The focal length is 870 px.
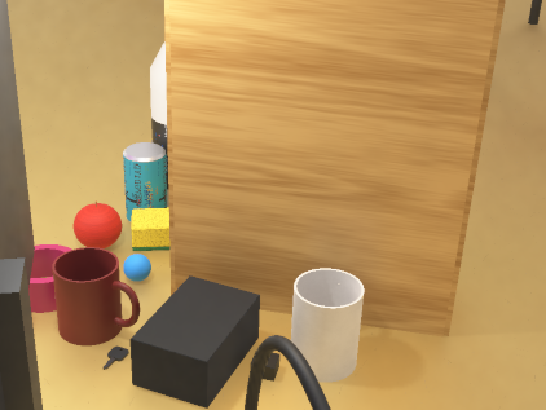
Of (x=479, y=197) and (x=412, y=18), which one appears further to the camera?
(x=479, y=197)

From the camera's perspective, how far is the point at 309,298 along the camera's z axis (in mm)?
1126

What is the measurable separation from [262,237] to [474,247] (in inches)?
16.01

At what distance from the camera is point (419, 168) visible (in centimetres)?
107.4

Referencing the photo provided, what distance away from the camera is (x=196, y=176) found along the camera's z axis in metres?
1.14

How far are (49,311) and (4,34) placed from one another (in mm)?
422

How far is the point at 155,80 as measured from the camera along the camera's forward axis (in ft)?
4.47

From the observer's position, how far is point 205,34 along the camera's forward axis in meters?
1.05

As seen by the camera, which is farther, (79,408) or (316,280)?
(316,280)

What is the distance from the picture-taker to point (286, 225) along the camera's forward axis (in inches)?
45.31

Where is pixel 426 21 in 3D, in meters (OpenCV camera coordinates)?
(0.174, -0.208, 0.987)

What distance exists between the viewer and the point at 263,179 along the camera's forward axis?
1125 millimetres

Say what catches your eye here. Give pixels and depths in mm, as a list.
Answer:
- mug [327, 325]: 1051 mm
- can [145, 177]: 1365 mm

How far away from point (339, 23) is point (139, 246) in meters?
0.51

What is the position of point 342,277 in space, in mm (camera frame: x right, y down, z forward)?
(88, 92, 1112)

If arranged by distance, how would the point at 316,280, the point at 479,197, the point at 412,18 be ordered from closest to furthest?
the point at 412,18 → the point at 316,280 → the point at 479,197

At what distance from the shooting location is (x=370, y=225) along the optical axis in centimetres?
112.5

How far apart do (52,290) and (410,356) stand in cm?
48.7
